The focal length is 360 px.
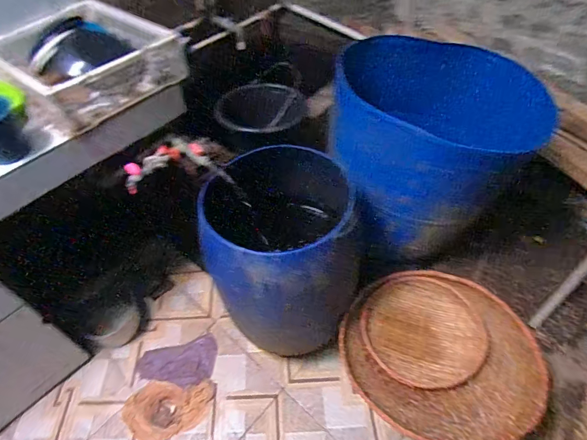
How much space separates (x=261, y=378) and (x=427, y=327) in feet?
2.112

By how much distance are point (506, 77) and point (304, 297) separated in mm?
1016

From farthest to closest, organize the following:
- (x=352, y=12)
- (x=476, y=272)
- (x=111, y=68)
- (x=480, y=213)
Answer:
(x=352, y=12)
(x=476, y=272)
(x=480, y=213)
(x=111, y=68)

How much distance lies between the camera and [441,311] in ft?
4.113

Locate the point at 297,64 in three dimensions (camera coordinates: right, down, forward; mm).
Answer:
(19, -894, 2070)

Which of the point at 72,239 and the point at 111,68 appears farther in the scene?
the point at 72,239

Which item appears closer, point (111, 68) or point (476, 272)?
point (111, 68)

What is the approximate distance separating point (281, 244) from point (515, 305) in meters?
0.908

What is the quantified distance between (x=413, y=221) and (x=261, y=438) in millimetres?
949

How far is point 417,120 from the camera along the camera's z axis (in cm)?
133.5

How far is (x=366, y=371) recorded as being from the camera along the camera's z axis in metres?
1.135

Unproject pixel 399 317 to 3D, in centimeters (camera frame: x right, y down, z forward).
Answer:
(35.6, 33.3, 125.9)

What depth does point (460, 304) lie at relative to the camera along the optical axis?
4.063 ft

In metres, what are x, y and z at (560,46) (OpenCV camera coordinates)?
(1.016, -0.665, 1.464)

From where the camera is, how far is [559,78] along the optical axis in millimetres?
1508

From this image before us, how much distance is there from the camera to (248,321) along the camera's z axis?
4.529 ft

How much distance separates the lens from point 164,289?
1.638 metres

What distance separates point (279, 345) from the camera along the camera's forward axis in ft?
4.690

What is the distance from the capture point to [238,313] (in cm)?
135.5

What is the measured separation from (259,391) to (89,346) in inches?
28.00

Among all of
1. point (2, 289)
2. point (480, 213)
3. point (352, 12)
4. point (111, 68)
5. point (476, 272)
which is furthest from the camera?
point (352, 12)

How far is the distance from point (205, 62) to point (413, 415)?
164.2 cm

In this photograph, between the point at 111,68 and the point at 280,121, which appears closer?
the point at 111,68
